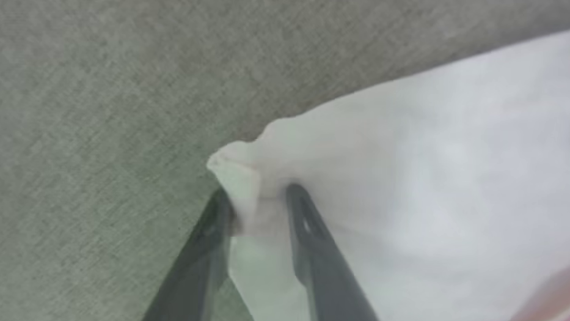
Question: What's the camera's distance to point (113, 68), in metres? Reply in plain English.
Answer: From the lens, point (113, 68) is about 0.071 metres away.

Question: What's the camera's distance to point (110, 278), in metres? Reply in plain English.
Answer: From the lens, point (110, 278) is about 0.089 metres away.

Question: What's the camera's distance to point (254, 87), in metres? Reply in plain English.
Answer: From the lens, point (254, 87) is about 0.072 metres away.

Question: What's the camera's distance to point (310, 74), in metres? Reply in plain English.
Answer: From the lens, point (310, 74) is about 0.071 metres away.

Question: What's the camera's distance to point (468, 154), in metres? Reply in plain English.
Answer: From the lens, point (468, 154) is about 0.078 metres away.

Question: What's the camera's distance to point (336, 157), in metres? Reply in plain English.
Answer: From the lens, point (336, 157) is about 0.078 metres away.

Question: For this image, determine the depth of point (362, 90). I need it in metres. Reply in plain English.
Answer: The camera sees point (362, 90) at a depth of 0.072 metres.

Question: Please estimate how far point (336, 157) lies from point (110, 278). I need it in metres. Reply in plain English.
Answer: The actual distance between point (336, 157) and point (110, 278) is close to 0.078 metres.

